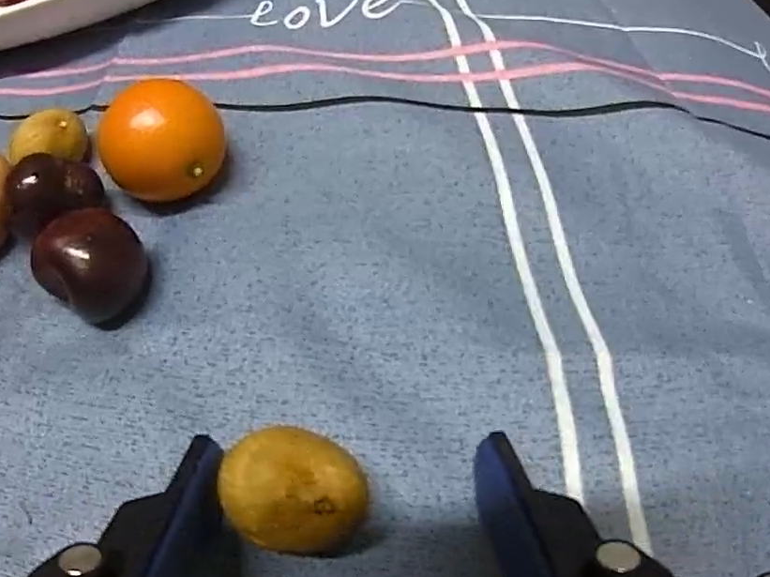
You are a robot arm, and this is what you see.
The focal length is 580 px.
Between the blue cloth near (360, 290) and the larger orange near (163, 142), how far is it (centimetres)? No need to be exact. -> 7 cm
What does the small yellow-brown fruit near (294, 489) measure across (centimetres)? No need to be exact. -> 3 cm
